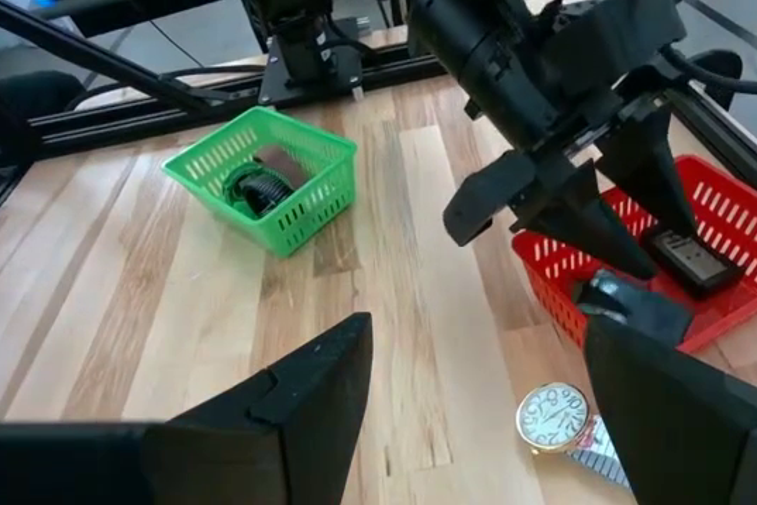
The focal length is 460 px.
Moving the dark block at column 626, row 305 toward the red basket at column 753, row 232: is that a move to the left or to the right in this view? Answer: right
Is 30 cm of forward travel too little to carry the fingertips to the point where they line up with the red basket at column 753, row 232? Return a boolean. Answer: false
